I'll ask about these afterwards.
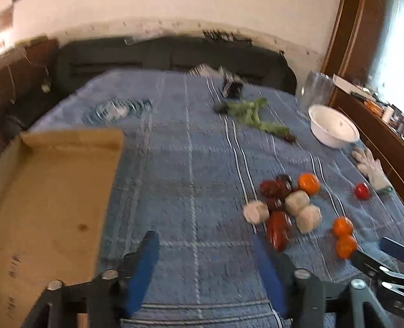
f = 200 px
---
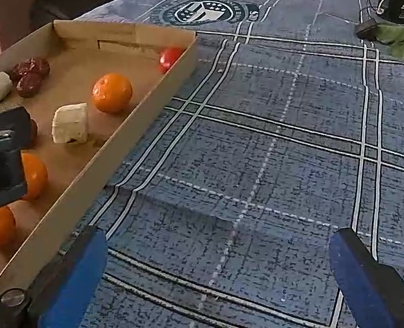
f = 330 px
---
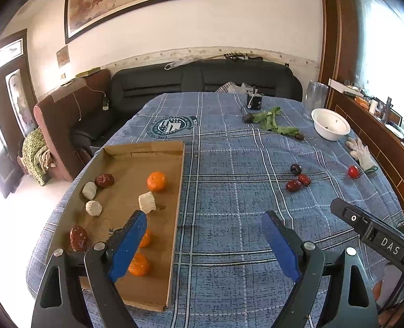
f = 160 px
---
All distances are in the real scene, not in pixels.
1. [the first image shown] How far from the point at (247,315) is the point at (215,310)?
3.0 cm
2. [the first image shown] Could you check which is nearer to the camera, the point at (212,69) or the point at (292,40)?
The point at (212,69)
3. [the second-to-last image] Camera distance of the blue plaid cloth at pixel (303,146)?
24.5 cm
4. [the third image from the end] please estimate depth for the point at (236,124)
37.0 cm
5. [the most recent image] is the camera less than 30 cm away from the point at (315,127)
No
